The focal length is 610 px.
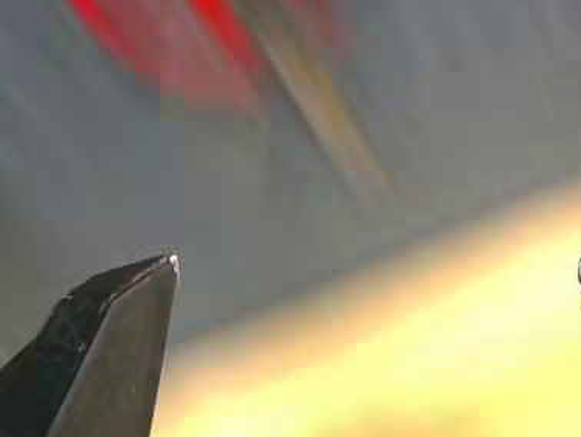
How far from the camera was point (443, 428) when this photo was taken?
0.894ft

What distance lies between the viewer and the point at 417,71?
0.319 m

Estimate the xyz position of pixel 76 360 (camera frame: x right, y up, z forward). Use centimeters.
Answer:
(-2.4, -1.6, 6.9)

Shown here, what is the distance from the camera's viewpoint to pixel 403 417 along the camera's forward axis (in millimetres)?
279

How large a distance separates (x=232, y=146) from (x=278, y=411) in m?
0.130

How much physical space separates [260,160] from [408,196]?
10.9 cm

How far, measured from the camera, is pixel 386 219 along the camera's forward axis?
36.7cm

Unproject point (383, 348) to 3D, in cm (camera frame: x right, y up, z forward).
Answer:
(4.7, -6.6, 30.6)

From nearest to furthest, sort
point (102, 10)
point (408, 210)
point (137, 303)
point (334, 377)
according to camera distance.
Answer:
1. point (137, 303)
2. point (102, 10)
3. point (334, 377)
4. point (408, 210)

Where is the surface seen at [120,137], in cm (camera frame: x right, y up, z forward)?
(-7.4, 3.5, 27.3)

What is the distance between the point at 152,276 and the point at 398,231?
0.277 m

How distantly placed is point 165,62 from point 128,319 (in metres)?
0.196

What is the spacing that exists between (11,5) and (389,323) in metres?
0.219

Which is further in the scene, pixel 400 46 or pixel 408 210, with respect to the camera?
pixel 408 210

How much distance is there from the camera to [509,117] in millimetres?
372

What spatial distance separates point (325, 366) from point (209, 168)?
0.114 metres

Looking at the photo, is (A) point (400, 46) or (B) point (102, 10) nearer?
(B) point (102, 10)

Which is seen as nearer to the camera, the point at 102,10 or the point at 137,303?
the point at 137,303

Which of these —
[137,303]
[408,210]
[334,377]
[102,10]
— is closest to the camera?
[137,303]

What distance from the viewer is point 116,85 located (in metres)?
0.258

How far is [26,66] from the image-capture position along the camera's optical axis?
239 mm

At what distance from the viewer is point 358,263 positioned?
0.345m

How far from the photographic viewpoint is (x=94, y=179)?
28.0cm
